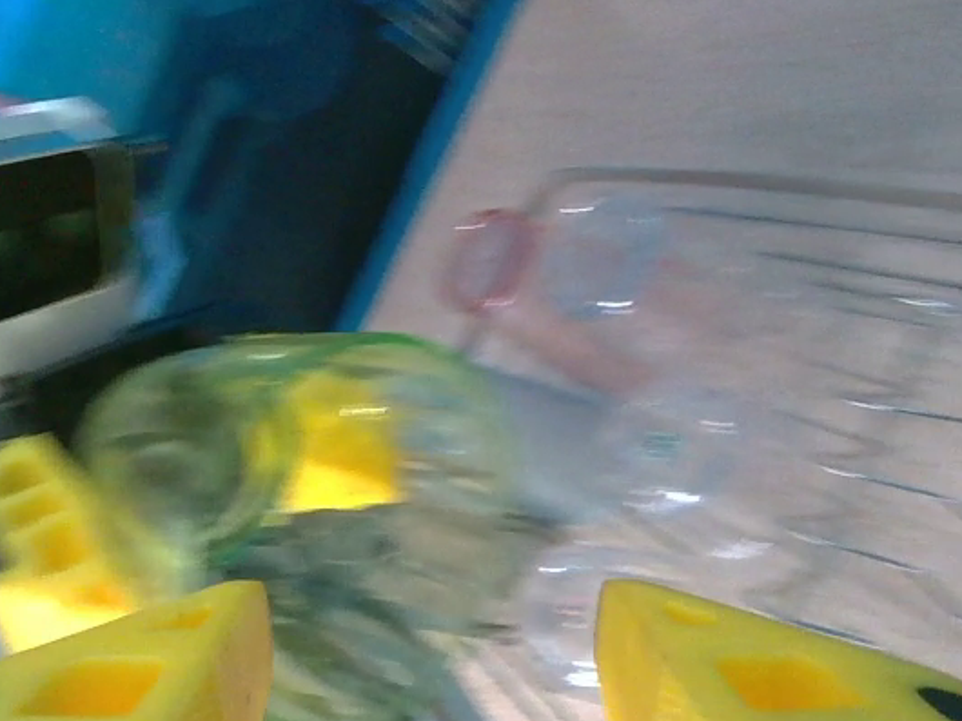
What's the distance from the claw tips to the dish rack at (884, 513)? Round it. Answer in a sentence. The gap between the jaw tips and the dish rack at (884, 513) is about 33 centimetres.
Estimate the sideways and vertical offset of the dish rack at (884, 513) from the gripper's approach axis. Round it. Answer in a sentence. The in-plane displacement from the gripper axis to the dish rack at (884, 513) amounts to 22 centimetres right and 15 centimetres down.
